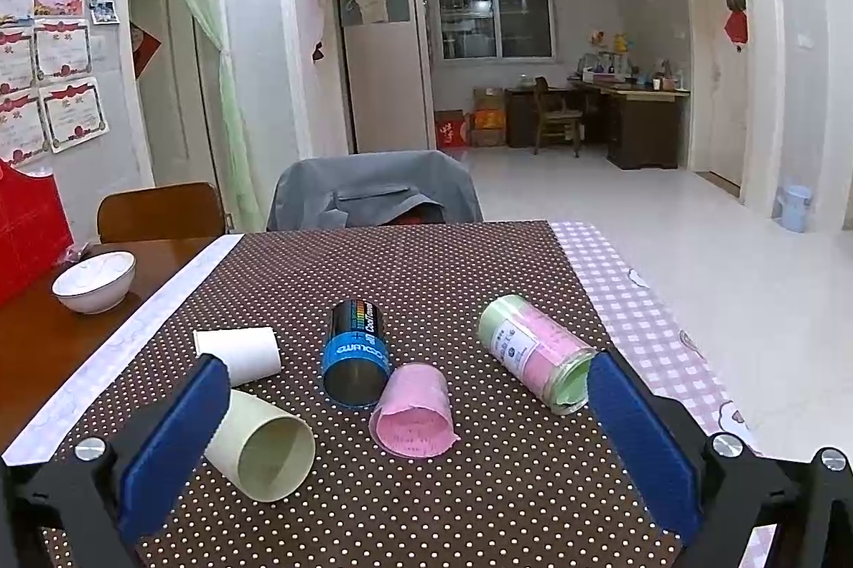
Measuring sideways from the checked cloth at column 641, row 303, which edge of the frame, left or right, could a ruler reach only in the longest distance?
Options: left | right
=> left
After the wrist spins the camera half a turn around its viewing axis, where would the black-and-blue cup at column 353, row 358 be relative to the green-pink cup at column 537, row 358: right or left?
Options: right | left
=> right
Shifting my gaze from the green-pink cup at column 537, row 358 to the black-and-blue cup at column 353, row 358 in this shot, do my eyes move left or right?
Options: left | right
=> left
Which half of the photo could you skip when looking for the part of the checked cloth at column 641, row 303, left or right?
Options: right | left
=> left
